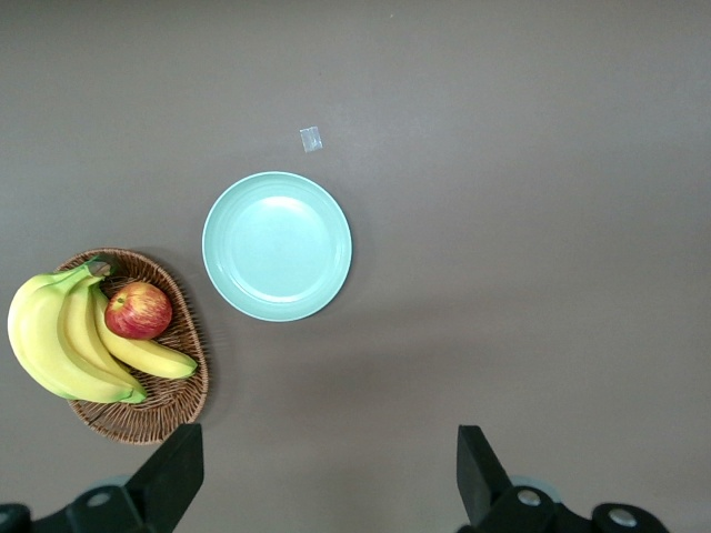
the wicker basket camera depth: 61.5cm
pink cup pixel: pink cup not found
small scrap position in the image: (311, 138)
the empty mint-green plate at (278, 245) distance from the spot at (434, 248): 21.2cm
